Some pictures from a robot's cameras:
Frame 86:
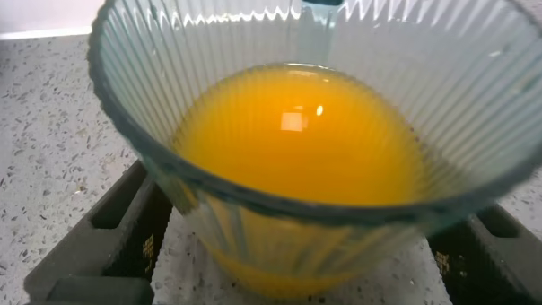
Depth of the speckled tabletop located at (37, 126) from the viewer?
Approx. 171 mm.

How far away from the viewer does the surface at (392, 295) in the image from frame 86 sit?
Approx. 126 mm.

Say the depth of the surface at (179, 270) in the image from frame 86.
Approx. 128 mm.

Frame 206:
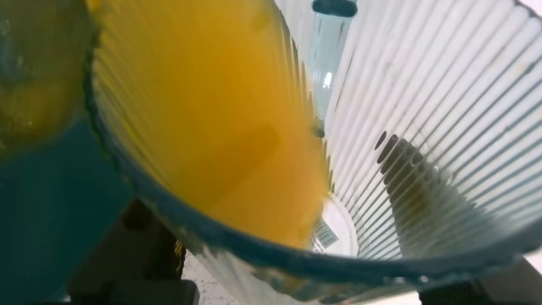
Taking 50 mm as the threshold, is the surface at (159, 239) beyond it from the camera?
Yes.

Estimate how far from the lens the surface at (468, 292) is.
Approx. 71 mm.

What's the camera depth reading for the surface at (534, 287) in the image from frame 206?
Approx. 67 mm.

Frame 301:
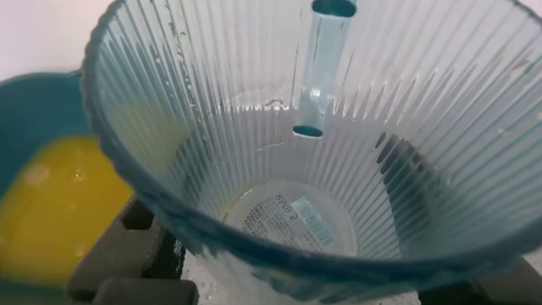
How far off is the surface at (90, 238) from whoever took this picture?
Approx. 283 mm.

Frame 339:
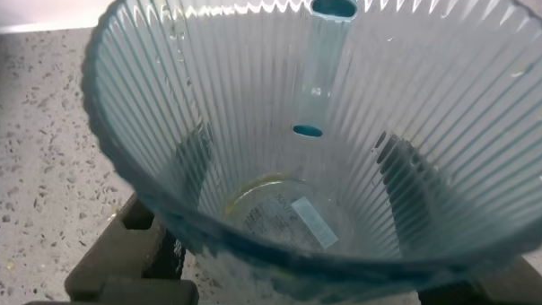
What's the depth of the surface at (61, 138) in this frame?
Approx. 163 mm.

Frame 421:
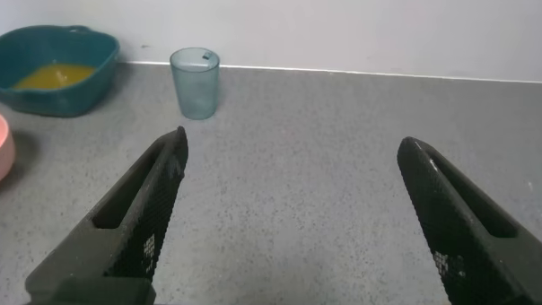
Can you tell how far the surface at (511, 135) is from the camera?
Approx. 646 mm.

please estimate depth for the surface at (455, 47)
Approx. 735 mm.

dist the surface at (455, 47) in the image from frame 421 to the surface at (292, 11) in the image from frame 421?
Approx. 432 mm.

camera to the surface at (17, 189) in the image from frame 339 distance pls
Approx. 147 mm.

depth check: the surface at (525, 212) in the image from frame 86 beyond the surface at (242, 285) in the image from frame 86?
Yes.

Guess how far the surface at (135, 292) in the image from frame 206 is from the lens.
Approx. 61 mm.

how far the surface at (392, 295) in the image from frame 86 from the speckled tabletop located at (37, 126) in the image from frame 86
Approx. 213 mm.

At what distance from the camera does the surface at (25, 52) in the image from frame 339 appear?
Approx. 192 mm.

